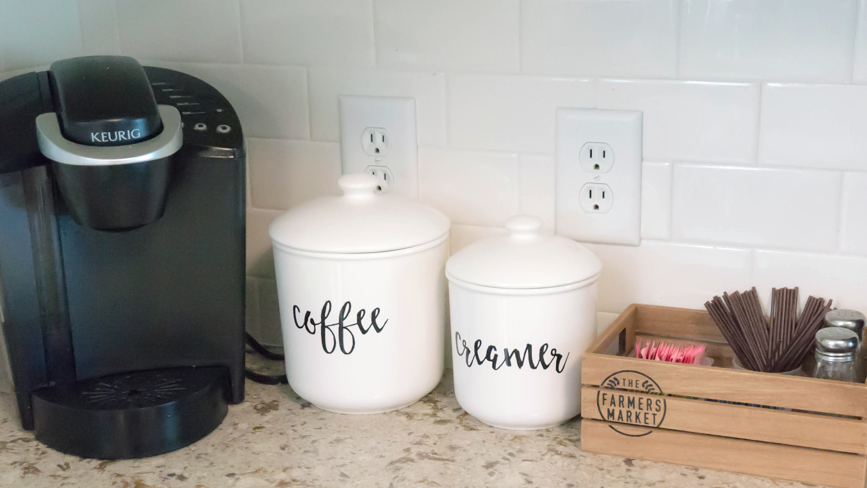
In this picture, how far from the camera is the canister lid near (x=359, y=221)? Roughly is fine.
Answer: approx. 131 centimetres
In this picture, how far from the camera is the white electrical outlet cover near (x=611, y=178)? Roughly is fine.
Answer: approx. 136 centimetres
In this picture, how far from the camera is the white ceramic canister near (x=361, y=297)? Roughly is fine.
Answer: approx. 131 centimetres
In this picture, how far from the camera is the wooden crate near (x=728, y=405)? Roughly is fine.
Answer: approx. 123 centimetres
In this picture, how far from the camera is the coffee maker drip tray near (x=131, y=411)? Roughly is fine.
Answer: approx. 127 centimetres
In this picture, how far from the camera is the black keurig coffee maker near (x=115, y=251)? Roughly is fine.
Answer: approx. 131 centimetres
